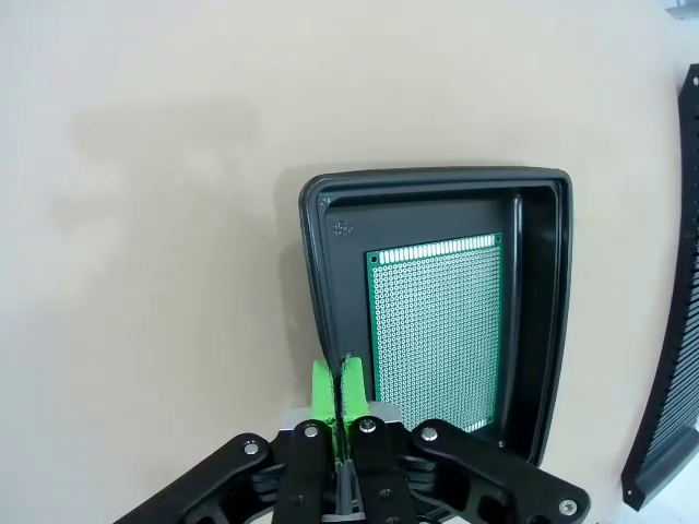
**Question:** How far does the camera sit from the spot at <618, 300> (cm)?
**Answer:** 25.3 centimetres

**Question:** How far does the camera sit from the ribbed rack located at <670, 360> (cm)?
**Answer:** 29.2 centimetres

**Question:** How far does the camera sit from the spot at <629, 284> (cm)?
**Answer:** 25.5 centimetres

